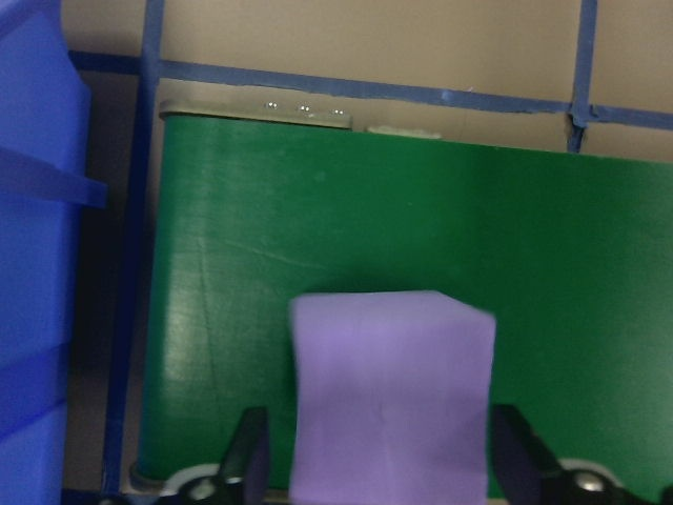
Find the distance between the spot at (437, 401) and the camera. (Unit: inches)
6in
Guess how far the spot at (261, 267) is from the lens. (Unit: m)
0.21m
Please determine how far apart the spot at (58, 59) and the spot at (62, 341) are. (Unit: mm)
132mm
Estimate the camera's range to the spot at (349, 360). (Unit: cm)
16cm
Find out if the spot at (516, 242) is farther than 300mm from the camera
nope
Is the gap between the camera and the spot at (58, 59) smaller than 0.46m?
yep
